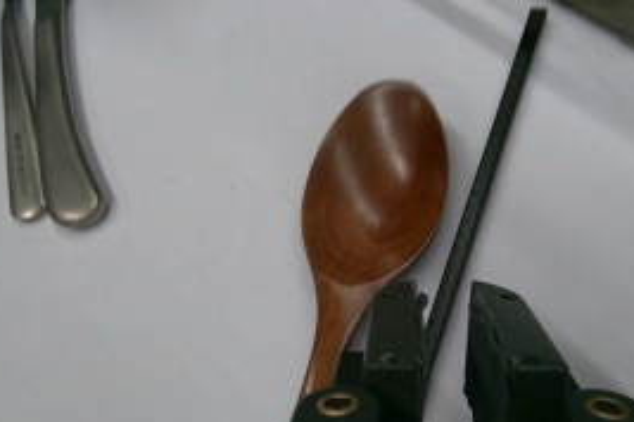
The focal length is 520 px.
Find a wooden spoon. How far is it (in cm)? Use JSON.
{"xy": [369, 188], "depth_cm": 14.5}
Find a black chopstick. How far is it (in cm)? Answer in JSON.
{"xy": [483, 167], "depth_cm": 15.9}
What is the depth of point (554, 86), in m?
0.170
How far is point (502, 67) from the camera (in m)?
0.176
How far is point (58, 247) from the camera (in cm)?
16.9
